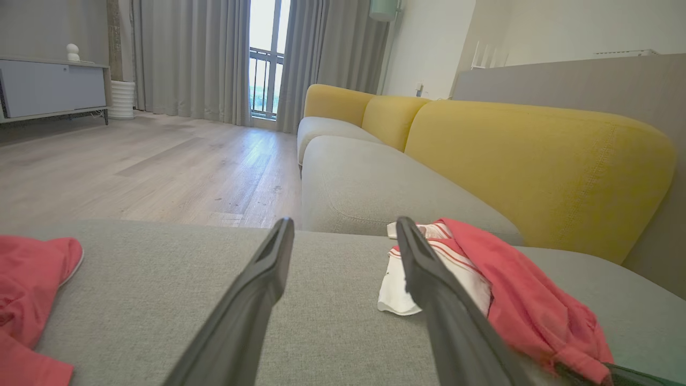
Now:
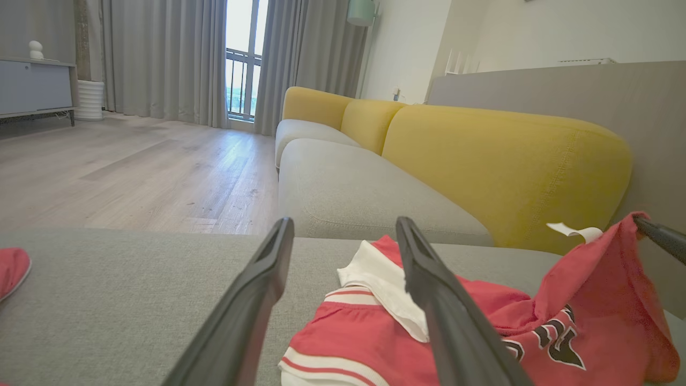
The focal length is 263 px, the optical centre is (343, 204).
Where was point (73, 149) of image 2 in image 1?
[108, 146]
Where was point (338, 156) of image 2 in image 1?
[362, 153]
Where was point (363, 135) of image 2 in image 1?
[385, 132]
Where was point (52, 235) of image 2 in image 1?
[100, 226]
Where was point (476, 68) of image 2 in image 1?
[504, 61]
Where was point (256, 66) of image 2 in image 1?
[278, 65]
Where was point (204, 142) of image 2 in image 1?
[229, 140]
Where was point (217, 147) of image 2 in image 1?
[241, 144]
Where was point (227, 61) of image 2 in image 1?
[250, 60]
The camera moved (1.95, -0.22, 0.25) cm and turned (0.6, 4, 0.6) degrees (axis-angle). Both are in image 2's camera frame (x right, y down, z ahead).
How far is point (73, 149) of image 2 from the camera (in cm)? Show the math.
In image 1: (108, 146)
Lens distortion: too large to triangulate
Depth ~ 158.2 cm
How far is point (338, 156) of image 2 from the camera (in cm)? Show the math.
In image 1: (362, 153)
Lens distortion: small
With the camera's turn undone = (362, 153) rotated by (-0.6, -4, -0.6) degrees = (343, 156)
Shift in x = 343 - 338 = 5 px, too small to triangulate
Depth ~ 112.0 cm
